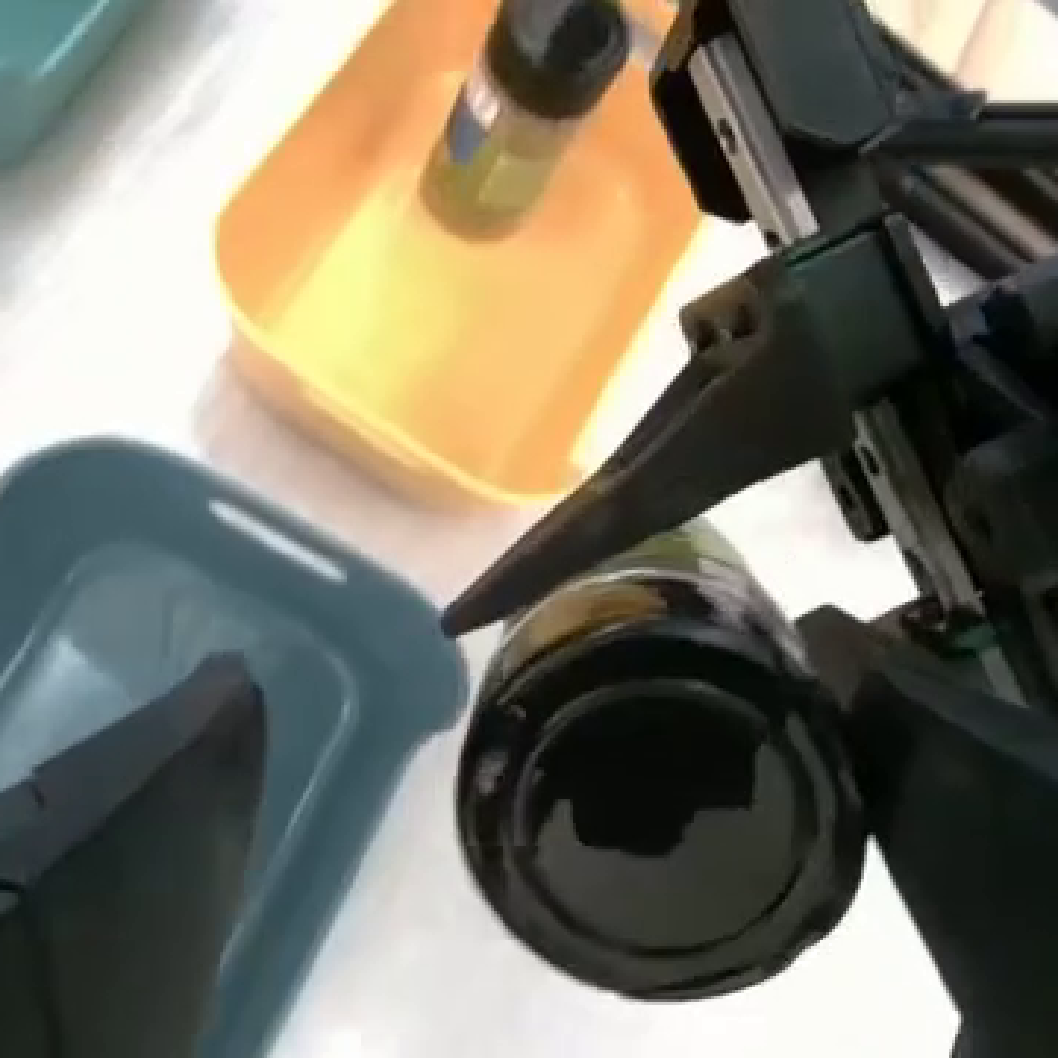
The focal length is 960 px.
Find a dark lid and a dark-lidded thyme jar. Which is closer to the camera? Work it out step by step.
Dark lid: at (536, 54), depth ≈ 29.6 cm
Dark-lidded thyme jar: at (662, 824), depth ≈ 9.5 cm
Depths: 9.5 < 29.6
Closer: dark-lidded thyme jar
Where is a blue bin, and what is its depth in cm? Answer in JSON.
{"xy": [124, 571], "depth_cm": 32.3}
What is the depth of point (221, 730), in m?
0.088
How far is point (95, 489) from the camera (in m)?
0.303
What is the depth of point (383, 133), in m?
0.368
